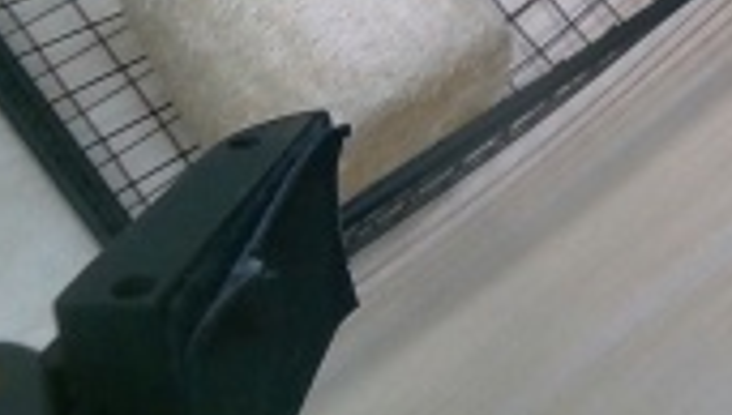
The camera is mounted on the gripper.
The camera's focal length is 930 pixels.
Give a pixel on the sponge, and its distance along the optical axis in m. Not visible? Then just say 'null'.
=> (280, 2), 0.174 metres
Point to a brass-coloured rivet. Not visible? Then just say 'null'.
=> null
